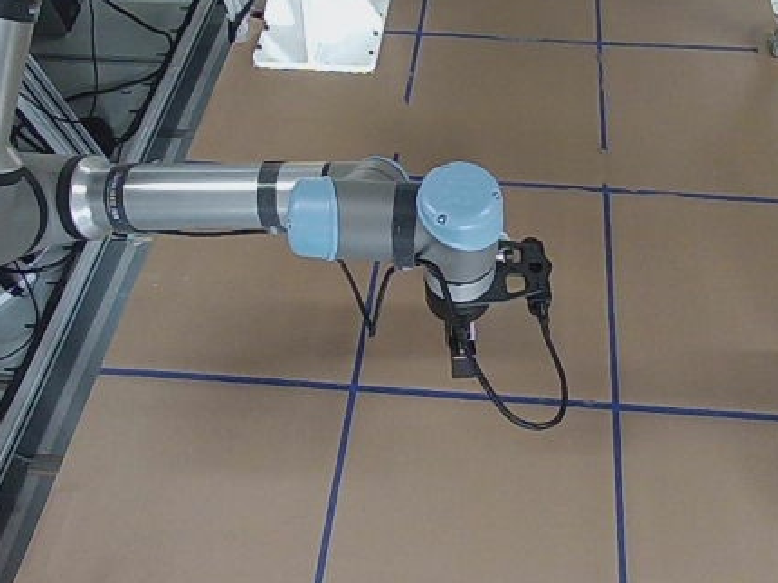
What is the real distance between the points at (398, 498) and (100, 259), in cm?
152.4
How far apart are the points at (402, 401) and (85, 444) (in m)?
0.463
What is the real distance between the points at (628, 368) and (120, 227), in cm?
73.5
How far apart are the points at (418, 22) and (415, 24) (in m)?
0.009
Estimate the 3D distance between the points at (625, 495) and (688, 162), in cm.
62.6
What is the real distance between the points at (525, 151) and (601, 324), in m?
0.379
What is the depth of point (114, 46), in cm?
250.2
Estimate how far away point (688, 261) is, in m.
1.152
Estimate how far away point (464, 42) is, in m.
1.464
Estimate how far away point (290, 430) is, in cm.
98.7
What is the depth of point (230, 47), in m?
1.452
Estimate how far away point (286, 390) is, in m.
1.021
